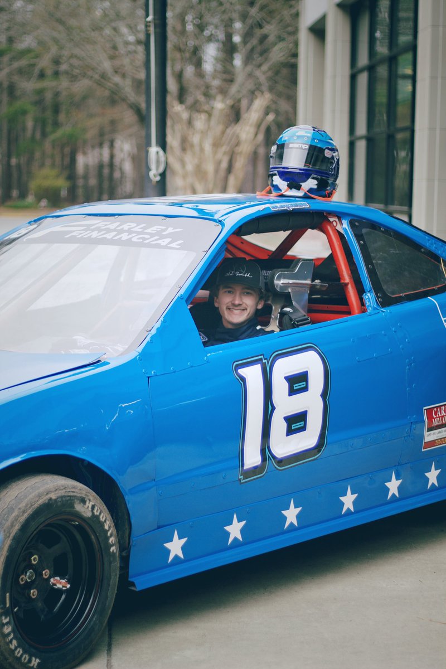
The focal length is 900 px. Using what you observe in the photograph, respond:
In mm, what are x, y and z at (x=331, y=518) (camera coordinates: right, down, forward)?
(470, 797, 3918)

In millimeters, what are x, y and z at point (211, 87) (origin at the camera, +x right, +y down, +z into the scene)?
(-321, -6943, 25359)

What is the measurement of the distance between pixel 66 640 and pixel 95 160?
153ft

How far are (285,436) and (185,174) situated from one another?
16.5 meters

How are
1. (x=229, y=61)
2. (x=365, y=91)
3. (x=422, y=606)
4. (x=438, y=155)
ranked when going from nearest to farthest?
(x=422, y=606), (x=438, y=155), (x=365, y=91), (x=229, y=61)

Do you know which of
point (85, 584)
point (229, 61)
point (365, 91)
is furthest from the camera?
point (229, 61)

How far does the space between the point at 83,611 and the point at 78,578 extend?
115mm

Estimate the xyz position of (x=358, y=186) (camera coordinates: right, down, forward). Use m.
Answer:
(2.26, -2.46, 15.03)

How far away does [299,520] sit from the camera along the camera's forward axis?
379cm

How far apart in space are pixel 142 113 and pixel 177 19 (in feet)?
8.38

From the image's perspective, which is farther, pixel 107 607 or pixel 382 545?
pixel 382 545

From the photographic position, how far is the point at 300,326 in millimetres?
3900

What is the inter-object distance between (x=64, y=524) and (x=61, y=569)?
16cm

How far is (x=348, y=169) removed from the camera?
1540 centimetres

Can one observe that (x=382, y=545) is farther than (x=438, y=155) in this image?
No

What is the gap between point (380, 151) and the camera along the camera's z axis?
1361 centimetres

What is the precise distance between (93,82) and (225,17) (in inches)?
159

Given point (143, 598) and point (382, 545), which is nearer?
point (143, 598)

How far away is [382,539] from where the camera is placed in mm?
4566

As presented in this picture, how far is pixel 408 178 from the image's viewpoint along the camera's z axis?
12094 mm

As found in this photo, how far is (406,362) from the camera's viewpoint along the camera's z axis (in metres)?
4.13

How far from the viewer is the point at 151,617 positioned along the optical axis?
3602 millimetres

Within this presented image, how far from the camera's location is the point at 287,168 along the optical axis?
16.1ft
